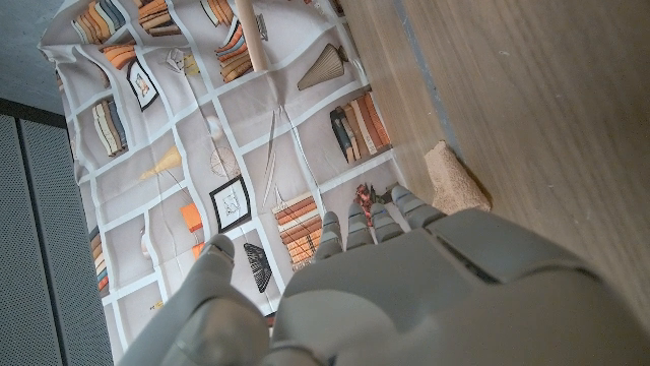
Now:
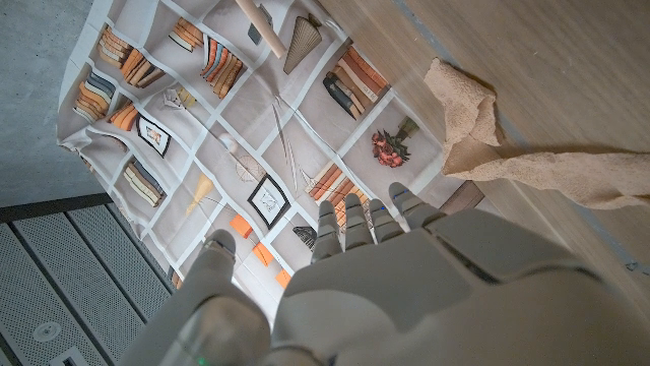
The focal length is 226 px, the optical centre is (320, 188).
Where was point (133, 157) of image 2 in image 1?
[111, 96]
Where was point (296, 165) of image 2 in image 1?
[273, 180]
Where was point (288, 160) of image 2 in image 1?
[268, 172]
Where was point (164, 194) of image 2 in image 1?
[125, 148]
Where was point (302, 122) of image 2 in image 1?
[295, 141]
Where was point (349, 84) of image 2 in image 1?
[354, 127]
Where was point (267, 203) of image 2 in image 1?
[228, 206]
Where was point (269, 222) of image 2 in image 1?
[223, 226]
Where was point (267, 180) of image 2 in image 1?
[238, 182]
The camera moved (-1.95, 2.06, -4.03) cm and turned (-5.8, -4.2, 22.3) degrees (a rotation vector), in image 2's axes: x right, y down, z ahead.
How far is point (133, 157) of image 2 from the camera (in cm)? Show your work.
Match in image 1: (111, 96)
Lens distortion: small, but non-square pixels can throw off triangulation
Estimated depth ≈ 74.0 cm
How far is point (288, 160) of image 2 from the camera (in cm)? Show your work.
Match in image 1: (268, 172)
Lens distortion: small
Without the rotation = (268, 172) rotated by (5.8, 4.2, -22.3) degrees = (278, 167)
Parallax in x = 278 - 288 = -10 px
Pixels from centre = 278 - 320 = -42 px
Depth = (focal length * move right - pixels from centre * move ahead) / parallax = (226 * (-1.95) - (-42) * (-4.03)) / (-10) = (-440.7 - 169.26) / (-10) = -609.96 / (-10) = 61.0 cm
